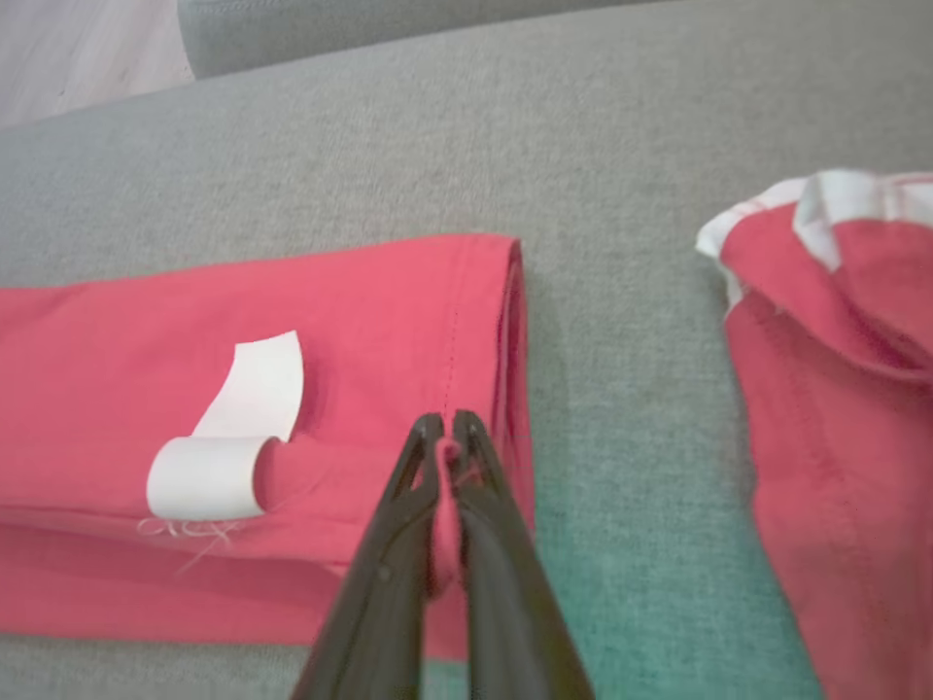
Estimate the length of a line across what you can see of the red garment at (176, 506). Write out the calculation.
True span ≈ 12.6 cm
Edges: (154, 277), (190, 640)
Apparent span = √((190 − 154)² + (640 − 277)²) = 365 px
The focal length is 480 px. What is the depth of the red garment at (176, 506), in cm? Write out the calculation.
Distance = focal length × true span ÷ apparent span = 480 × 12.6 ÷ 365 = 16.6 cm
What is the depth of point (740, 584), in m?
0.117
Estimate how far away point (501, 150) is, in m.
0.178
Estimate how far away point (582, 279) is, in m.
0.151
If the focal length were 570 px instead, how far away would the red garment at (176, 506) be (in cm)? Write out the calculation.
Distance = focal length × true span ÷ apparent span = 570 × 12.6 ÷ 365 = 19.7 cm
